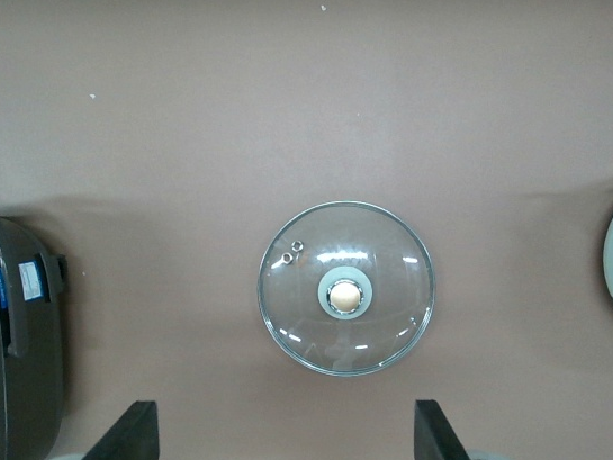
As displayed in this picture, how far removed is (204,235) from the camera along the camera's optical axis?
0.608 metres

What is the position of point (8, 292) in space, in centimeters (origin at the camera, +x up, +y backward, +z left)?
(-7.0, -48.3, 33.0)

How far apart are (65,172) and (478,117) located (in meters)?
0.573

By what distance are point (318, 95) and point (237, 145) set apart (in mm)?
129

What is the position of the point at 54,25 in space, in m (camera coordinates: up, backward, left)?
(0.283, -0.616, 0.349)

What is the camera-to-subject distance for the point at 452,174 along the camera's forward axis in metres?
0.583

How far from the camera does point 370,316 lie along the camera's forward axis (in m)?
0.594

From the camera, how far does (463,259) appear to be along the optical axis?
58.4 cm

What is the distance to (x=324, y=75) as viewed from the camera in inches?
23.30

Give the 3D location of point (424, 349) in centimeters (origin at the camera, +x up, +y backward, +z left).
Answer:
(-16.4, -59.0, -16.2)

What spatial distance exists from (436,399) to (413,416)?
0.132 feet

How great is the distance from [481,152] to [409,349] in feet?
0.924

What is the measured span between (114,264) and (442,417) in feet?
1.898

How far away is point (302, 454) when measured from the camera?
1.980 feet

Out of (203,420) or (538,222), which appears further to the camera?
(203,420)

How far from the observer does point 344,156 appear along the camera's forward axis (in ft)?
1.943

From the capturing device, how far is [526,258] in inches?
22.74

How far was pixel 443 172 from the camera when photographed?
22.97 inches

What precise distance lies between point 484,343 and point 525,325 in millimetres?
61
